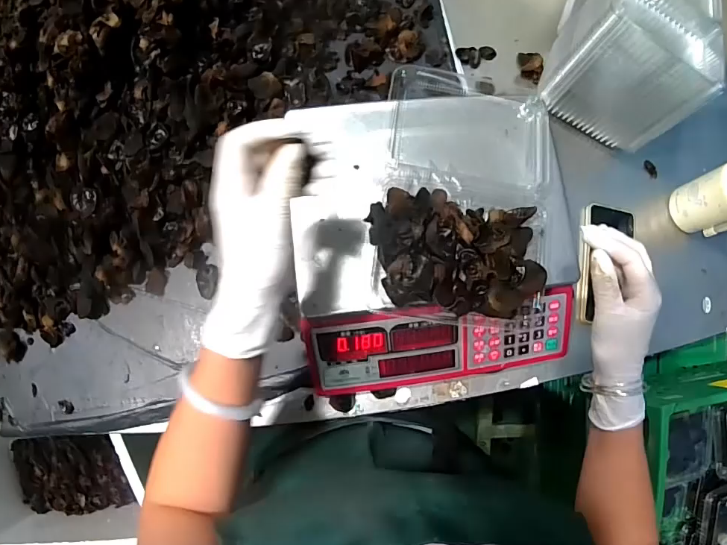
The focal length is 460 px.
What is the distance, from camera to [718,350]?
2.277 ft

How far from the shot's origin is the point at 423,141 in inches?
18.40

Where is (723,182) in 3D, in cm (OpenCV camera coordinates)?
(46.7, -11.7, 45.8)

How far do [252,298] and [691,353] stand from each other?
825 millimetres

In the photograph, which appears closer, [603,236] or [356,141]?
[603,236]

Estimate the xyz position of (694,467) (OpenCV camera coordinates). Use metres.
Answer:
(0.516, 0.322, 0.545)

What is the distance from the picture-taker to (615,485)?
0.327 meters

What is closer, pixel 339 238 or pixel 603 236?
pixel 603 236

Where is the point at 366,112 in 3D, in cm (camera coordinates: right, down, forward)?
(0.1, -16.9, 46.6)

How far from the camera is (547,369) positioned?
1.775 ft

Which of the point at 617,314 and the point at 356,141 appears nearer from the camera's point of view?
the point at 617,314

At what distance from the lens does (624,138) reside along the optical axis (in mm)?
546

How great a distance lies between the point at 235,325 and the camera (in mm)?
311

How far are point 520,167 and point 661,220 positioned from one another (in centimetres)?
30.5

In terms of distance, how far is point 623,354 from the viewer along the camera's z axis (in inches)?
12.53

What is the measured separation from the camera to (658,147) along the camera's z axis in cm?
60.3

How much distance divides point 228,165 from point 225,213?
3.3 cm

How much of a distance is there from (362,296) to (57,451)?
99.1 cm

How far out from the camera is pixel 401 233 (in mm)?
401

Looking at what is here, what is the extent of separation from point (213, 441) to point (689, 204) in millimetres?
655

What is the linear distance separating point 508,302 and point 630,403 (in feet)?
0.471
